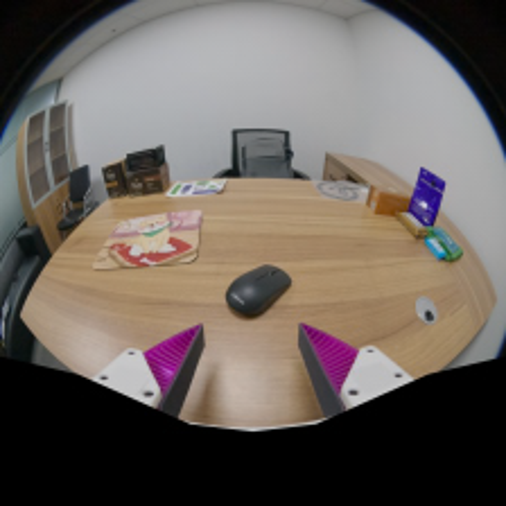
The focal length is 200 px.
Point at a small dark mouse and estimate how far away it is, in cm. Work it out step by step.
Location: (256, 290)
Endpoints: (244, 276), (273, 304)
Size in pixels = √((273 - 244)² + (304 - 276)²) = 40 px
True size ≈ 5.9 cm
Depth = focal length × true size / size in pixels = 200 × 5.9 / 40 = 29.5 cm
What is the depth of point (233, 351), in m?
0.23
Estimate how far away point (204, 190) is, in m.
0.62
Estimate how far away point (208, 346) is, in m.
0.23
